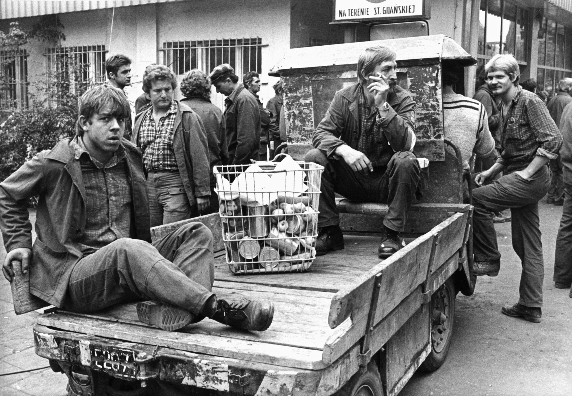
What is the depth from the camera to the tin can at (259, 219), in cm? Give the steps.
Opposite edges: (258, 204), (260, 237)
True size across the line of sight ≈ 22.3 cm
Size in pixels = √((260 − 258)² + (237 − 204)²) = 33 px
Focal length ≈ 640 px
Depth = focal length × true size ÷ size in pixels = 640 × 22.3 ÷ 33 = 432.5 cm
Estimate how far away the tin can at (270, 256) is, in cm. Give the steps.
Opposite edges: (267, 245), (267, 268)
True size across the line of sight ≈ 15.2 cm
Size in pixels = 268 − 245 = 23 px
Depth = focal length × true size ÷ size in pixels = 640 × 15.2 ÷ 23 = 423.0 cm
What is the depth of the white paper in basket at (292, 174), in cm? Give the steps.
Opposite edges: (276, 164), (300, 194)
True size across the line of sight ≈ 25.6 cm
Size in pixels = √((300 − 276)² + (194 − 164)²) = 38 px
Depth = focal length × true size ÷ size in pixels = 640 × 25.6 ÷ 38 = 431.2 cm
